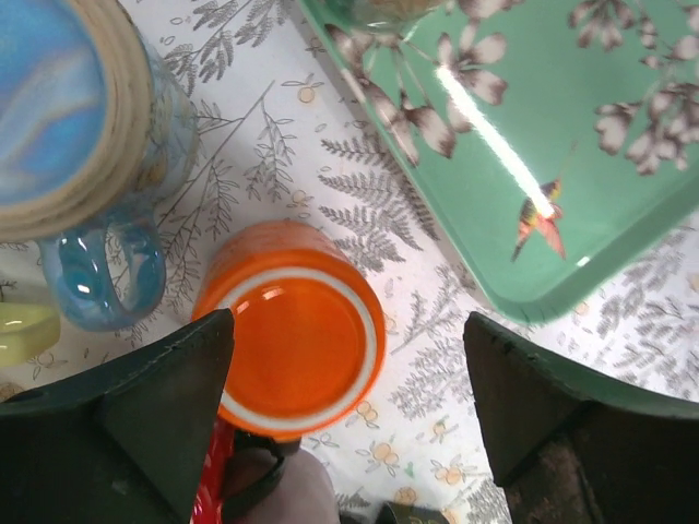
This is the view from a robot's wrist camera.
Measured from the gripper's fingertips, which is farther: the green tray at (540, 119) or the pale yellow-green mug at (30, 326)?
the green tray

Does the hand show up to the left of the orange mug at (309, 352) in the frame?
no

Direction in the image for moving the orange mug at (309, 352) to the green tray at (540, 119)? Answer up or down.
up

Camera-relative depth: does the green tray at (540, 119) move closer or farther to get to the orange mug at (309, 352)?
closer

